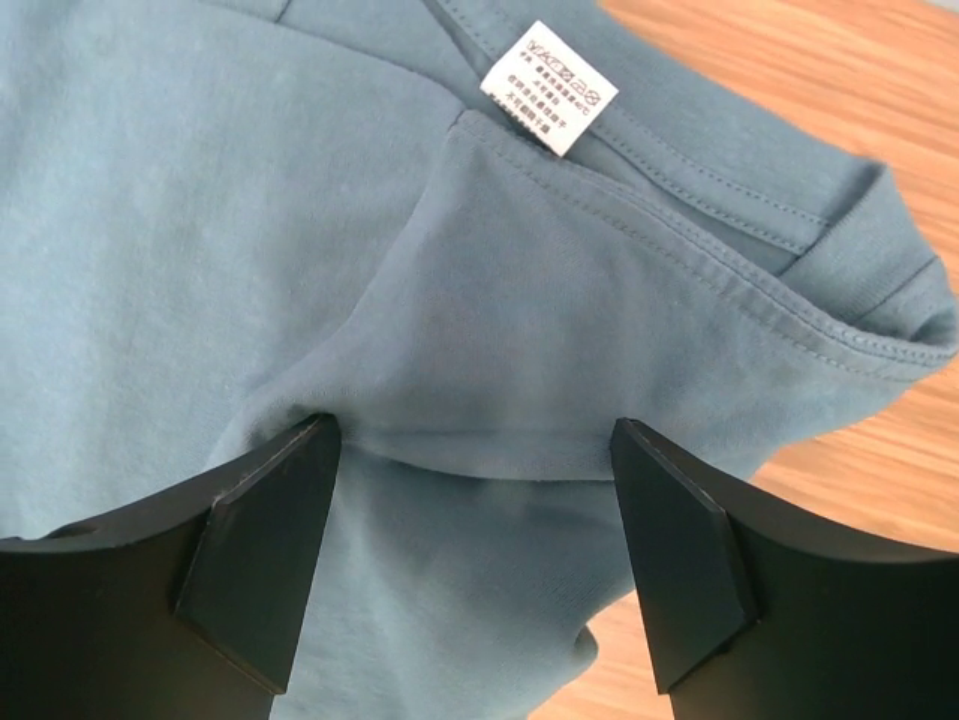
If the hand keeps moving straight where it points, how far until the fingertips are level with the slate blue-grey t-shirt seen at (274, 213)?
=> 3.6 cm
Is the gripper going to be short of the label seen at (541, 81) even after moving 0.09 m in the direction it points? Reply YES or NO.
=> NO
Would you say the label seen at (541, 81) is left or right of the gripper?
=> right
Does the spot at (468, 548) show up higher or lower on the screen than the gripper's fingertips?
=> lower
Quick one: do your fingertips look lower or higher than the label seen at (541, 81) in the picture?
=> lower
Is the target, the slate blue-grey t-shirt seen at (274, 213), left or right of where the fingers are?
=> left
